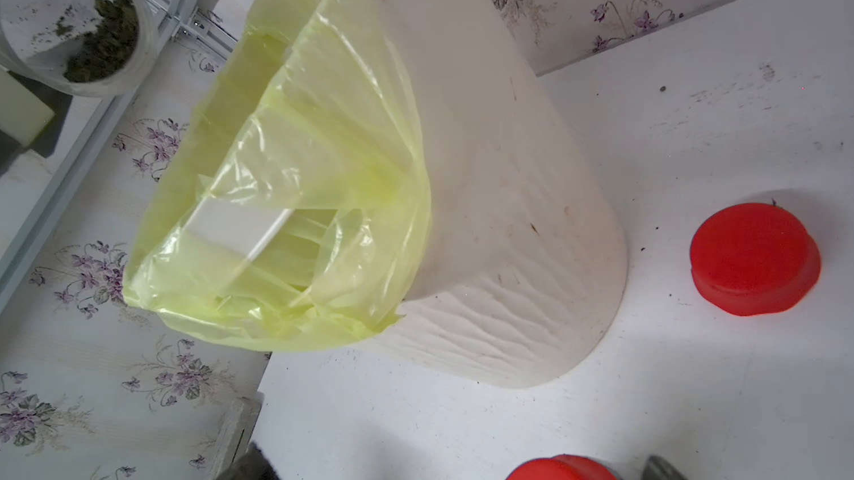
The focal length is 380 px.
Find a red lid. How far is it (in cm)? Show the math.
Location: (756, 260)
Edges: (749, 203), (761, 313)
Apparent span = √((761 - 749)² + (313 - 203)²) = 111 px
Physical span ≈ 7.0 cm
Depth = focal length · physical span / apparent span = 380 · 7.0 / 111 = 24.0 cm
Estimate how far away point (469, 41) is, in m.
0.17
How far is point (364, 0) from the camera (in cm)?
12.8
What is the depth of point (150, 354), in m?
0.68
